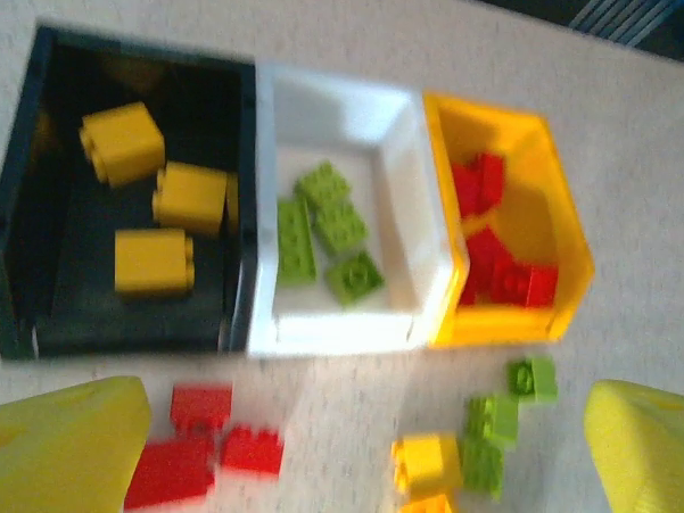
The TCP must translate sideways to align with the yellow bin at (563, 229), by fifteen centimetres right.
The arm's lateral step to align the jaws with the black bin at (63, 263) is nineteen centimetres left.
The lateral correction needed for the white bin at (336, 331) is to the left.
